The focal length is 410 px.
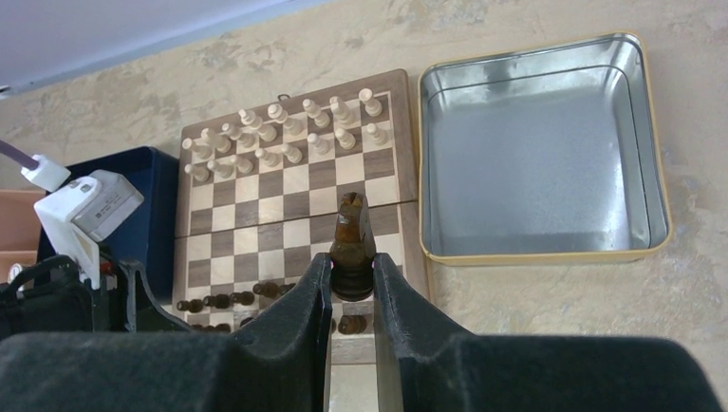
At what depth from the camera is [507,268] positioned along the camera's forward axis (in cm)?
37.1

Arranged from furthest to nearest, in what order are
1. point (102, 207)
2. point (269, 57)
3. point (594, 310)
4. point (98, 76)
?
point (98, 76)
point (269, 57)
point (594, 310)
point (102, 207)

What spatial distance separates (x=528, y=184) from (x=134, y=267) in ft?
1.088

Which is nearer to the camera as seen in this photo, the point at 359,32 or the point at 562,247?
the point at 562,247

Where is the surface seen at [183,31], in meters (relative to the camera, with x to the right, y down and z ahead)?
(-0.261, -0.252, 0.596)

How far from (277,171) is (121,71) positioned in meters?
0.367

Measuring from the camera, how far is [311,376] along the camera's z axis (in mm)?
67

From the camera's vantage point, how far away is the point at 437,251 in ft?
1.270

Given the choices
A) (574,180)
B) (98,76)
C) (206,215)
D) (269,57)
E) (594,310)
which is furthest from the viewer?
(98,76)

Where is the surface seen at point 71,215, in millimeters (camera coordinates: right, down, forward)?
(-177, 6, 244)

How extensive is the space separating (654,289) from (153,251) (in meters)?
0.481

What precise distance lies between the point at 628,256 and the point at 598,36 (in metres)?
0.182

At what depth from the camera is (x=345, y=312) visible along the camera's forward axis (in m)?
0.386

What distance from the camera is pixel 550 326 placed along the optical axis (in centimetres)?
34.8

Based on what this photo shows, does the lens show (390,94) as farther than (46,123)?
No

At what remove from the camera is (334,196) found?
41.8cm

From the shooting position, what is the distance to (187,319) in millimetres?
442

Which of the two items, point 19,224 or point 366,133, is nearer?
point 366,133

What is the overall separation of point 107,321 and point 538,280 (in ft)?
1.107

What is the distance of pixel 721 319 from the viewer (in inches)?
12.27

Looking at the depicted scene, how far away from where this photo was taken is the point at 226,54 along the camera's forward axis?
1.825ft

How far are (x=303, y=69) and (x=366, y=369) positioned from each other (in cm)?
35.1

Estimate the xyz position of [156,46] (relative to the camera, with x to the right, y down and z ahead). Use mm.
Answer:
(-309, -236, 610)
